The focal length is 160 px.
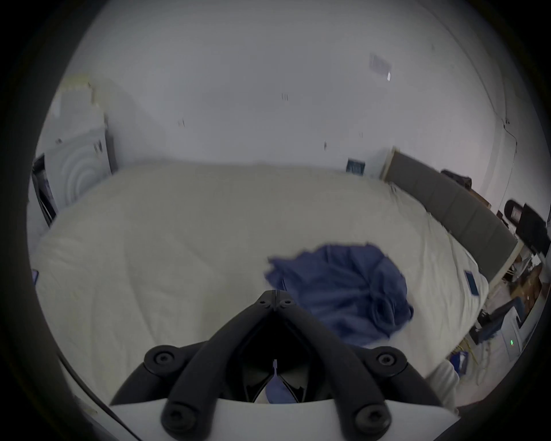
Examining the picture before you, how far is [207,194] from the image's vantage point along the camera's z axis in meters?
0.555

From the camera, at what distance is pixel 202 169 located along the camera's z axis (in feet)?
2.514

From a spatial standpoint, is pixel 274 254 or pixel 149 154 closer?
pixel 274 254

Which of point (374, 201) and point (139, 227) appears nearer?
point (139, 227)

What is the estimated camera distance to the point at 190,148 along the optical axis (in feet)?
3.003

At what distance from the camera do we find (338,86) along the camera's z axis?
0.787 meters

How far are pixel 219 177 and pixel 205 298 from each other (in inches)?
22.65

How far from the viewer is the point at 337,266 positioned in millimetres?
347

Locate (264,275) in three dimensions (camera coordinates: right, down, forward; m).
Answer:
(-0.024, 0.113, 0.327)

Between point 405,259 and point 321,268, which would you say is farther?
point 405,259

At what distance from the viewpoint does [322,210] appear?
0.578 metres

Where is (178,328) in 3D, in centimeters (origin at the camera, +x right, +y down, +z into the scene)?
(-16.3, 18.0, 20.1)

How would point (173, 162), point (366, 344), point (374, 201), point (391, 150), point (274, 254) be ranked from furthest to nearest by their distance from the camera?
1. point (391, 150)
2. point (173, 162)
3. point (374, 201)
4. point (274, 254)
5. point (366, 344)

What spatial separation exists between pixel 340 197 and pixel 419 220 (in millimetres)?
501

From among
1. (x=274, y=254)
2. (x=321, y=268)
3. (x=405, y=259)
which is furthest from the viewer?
(x=405, y=259)

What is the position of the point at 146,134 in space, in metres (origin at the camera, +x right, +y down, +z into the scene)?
(-0.890, -0.592, 0.776)

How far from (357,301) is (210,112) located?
1134 millimetres

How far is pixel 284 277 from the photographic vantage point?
1.041 ft

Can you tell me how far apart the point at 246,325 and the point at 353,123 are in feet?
4.250

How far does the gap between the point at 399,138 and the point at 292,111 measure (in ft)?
3.215

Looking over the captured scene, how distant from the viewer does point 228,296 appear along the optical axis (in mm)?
275

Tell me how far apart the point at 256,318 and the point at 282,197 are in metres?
0.559

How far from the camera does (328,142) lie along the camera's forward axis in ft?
3.371
